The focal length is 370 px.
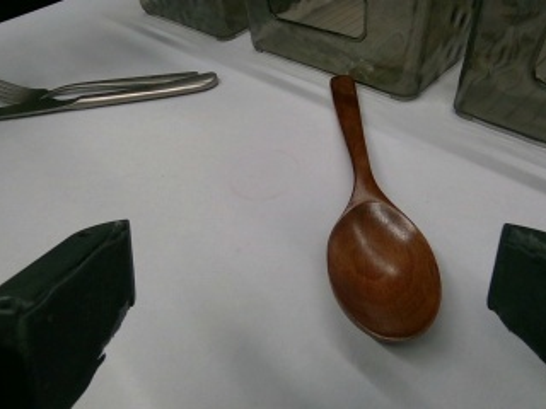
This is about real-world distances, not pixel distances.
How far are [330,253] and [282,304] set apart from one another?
0.092ft

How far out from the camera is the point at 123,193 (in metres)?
0.211

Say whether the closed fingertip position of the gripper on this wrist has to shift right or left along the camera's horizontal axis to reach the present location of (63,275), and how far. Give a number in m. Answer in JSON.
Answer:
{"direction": "left", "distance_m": 0.043}

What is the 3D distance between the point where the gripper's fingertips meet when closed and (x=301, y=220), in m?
0.063

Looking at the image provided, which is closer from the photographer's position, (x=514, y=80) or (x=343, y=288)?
(x=343, y=288)

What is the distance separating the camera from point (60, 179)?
0.230 meters

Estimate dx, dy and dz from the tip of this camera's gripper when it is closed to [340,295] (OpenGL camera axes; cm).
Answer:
(1.6, -2.7, -2.4)

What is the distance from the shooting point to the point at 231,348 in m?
0.140

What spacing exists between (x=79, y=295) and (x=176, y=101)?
22.7 cm

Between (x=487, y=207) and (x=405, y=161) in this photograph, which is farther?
(x=405, y=161)

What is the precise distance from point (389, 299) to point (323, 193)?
0.068 meters

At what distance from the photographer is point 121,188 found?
21.4 cm

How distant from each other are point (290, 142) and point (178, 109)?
9.4cm

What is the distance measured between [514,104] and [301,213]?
0.122 m

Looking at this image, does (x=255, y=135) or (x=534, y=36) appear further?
(x=255, y=135)

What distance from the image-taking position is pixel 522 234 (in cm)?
7.5

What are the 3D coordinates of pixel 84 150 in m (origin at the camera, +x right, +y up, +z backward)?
(-0.126, 0.036, -0.246)

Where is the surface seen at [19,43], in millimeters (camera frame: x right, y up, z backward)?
(-277, 176, -402)

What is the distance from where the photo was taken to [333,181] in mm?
188

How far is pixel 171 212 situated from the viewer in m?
0.194

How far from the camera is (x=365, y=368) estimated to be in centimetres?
12.6

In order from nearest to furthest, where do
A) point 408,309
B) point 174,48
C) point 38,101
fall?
point 408,309 < point 38,101 < point 174,48

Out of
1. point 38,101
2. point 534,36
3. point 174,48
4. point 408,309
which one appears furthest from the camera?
point 174,48

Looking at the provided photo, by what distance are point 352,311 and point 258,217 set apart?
6.9 cm

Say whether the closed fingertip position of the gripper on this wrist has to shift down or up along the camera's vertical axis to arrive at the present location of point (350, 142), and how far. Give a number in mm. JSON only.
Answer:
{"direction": "up", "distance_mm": 40}

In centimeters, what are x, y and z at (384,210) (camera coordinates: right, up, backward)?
(4.6, -0.3, -15.3)

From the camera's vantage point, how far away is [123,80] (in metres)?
0.292
